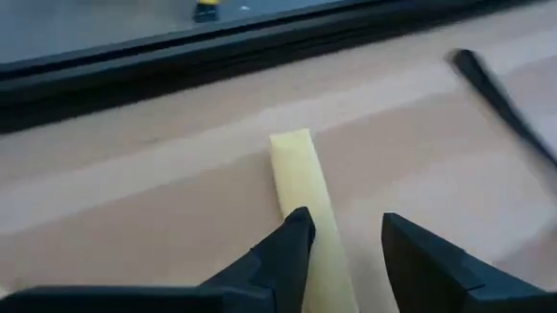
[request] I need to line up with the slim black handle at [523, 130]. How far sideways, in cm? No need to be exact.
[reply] 10 centimeters to the right
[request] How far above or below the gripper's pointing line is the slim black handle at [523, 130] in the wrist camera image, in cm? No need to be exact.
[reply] 2 centimeters up
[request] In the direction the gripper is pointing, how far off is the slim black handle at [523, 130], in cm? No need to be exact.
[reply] Approx. 7 centimeters
